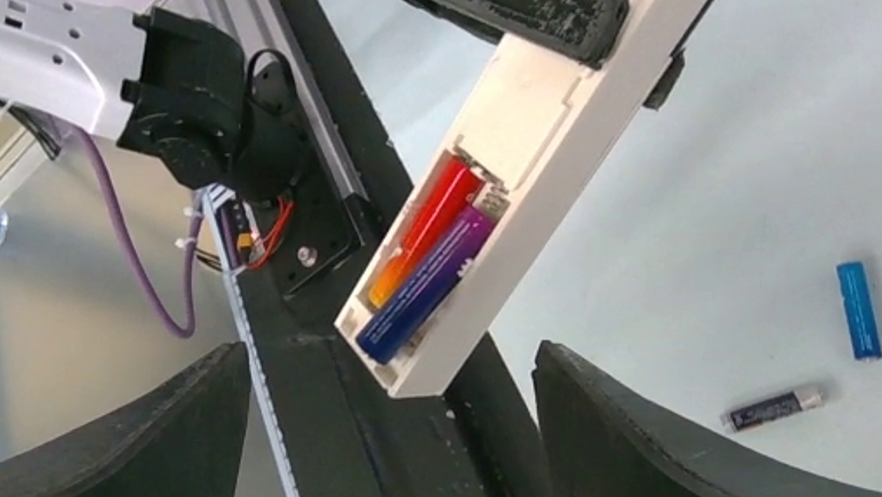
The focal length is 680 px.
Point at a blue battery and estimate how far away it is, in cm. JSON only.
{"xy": [851, 272], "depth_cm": 29.7}
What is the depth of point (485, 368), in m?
0.399
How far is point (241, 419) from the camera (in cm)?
14.3
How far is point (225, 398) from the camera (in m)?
0.128
